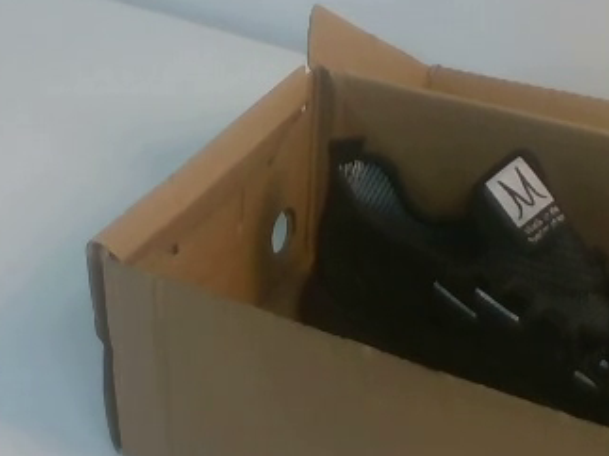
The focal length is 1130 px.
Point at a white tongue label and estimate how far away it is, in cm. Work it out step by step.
Pixel: (523, 195)
Edge pixels: (501, 168), (548, 228)
Size in the image = sqrt((548 - 501)^2 + (228 - 168)^2) = 76 px
True size: about 3.7 cm
Depth = focal length * true size / size in the image = 1130 * 3.7 / 76 = 55.0 cm
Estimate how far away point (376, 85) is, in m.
0.618
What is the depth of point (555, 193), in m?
0.594
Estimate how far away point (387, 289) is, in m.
0.585
